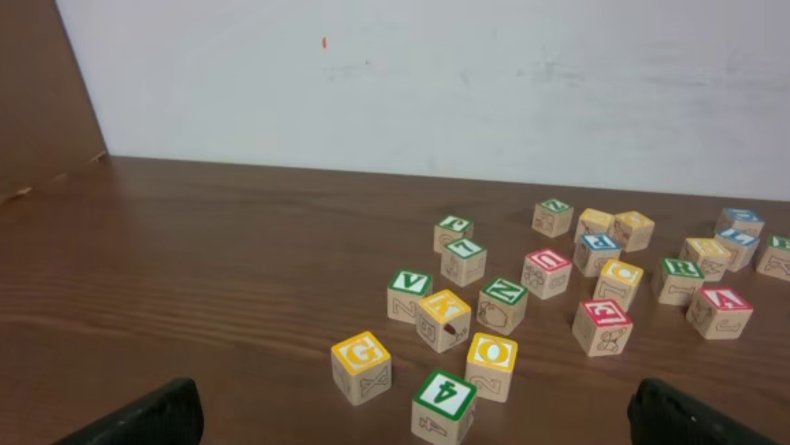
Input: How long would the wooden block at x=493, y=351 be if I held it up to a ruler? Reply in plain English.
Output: Roughly 4.1 cm.
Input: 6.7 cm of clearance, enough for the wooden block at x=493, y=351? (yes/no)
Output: Yes
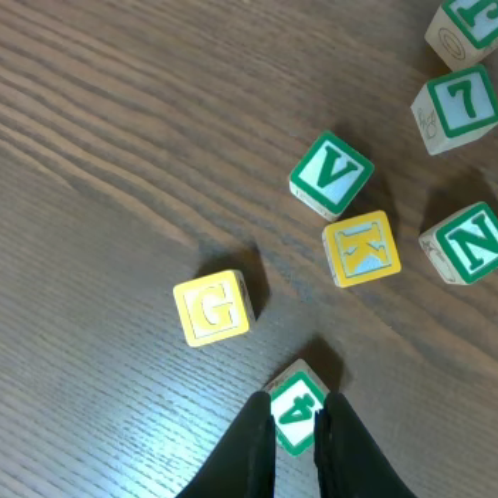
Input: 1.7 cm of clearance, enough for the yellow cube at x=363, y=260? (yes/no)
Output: No
